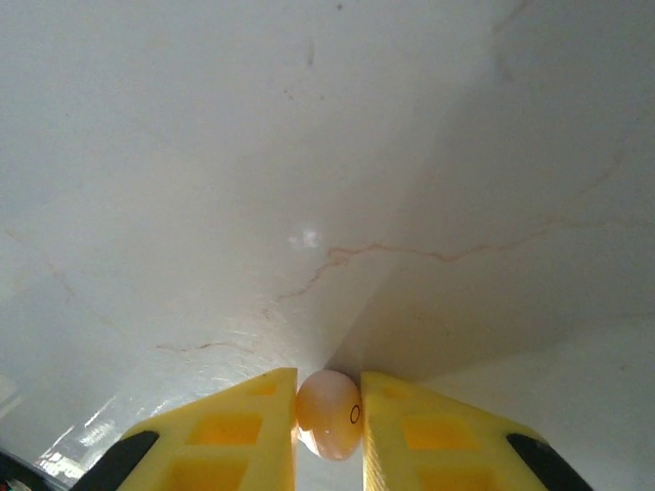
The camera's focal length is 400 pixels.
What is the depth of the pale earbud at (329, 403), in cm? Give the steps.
Actual span ≈ 1.9 cm
Edges: (329, 369), (329, 459)
Apparent span = 459 - 369 = 90 px
Depth = focal length × actual span / apparent span = 400 × 1.9 / 90 = 8.4 cm
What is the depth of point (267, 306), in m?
0.095
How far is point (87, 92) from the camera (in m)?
0.083
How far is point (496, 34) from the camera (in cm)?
4.9
